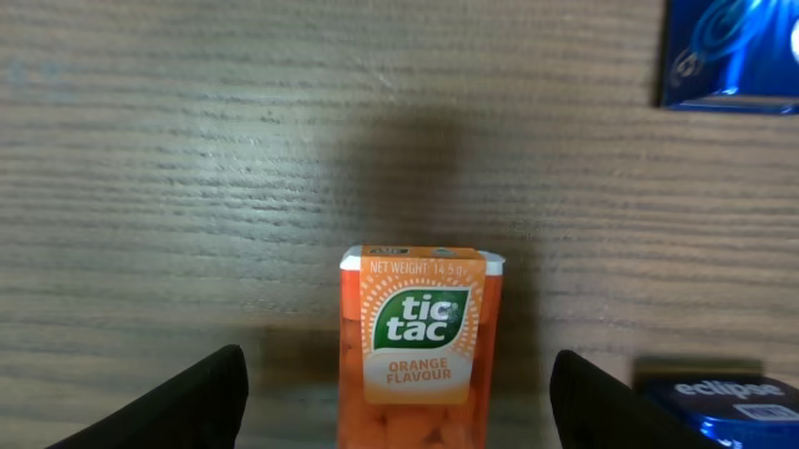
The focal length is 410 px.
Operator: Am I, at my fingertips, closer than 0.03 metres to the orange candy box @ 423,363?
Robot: Yes.
